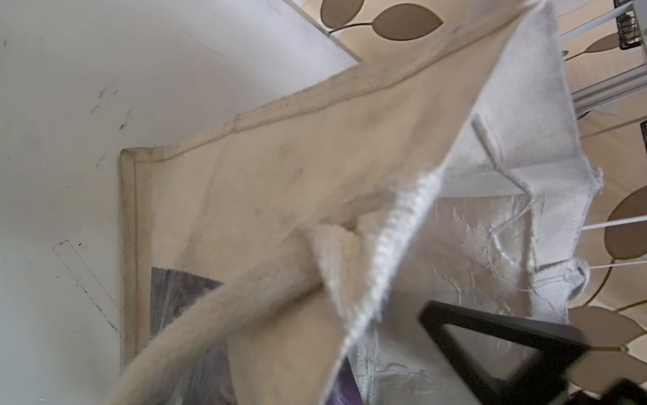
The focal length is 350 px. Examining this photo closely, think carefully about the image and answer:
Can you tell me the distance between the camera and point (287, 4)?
21.02 inches

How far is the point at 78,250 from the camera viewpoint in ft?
0.825

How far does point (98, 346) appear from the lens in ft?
0.801

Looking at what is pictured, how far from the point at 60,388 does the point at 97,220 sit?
0.395 feet

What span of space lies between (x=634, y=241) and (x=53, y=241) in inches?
36.51

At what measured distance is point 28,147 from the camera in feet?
0.803

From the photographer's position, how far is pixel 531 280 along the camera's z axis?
25.5 centimetres

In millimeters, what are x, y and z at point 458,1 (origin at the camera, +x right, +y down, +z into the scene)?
(206, -289, 609)

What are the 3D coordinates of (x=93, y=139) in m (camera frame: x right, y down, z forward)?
(-0.197, -0.050, 0.282)

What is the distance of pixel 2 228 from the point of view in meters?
0.220

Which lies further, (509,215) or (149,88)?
(149,88)

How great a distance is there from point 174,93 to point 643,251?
0.849 m

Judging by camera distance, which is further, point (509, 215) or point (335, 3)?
point (335, 3)

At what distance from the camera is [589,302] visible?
0.754 m

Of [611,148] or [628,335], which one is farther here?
[611,148]

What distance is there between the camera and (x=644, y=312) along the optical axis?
0.699 m

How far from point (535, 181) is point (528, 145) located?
0.128ft

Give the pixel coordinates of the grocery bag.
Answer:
(268,181)
